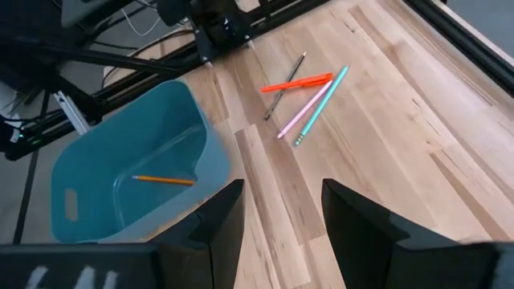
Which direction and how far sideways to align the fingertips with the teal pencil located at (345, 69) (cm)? Estimate: 14.5 cm to the right.
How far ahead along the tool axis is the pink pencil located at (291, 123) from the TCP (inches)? Roughly 14.0 in.
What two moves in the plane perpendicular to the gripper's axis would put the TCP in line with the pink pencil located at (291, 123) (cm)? The gripper should go 4.3 cm to the right and 7.3 cm down.
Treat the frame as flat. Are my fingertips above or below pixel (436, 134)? In the frame, the fingertips are below pixel (436, 134).
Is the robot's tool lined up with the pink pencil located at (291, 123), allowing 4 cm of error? no
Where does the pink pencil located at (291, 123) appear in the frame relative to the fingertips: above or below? The pink pencil located at (291, 123) appears above the fingertips in the frame.
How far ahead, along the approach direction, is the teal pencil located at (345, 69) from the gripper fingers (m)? Still 0.408 m.
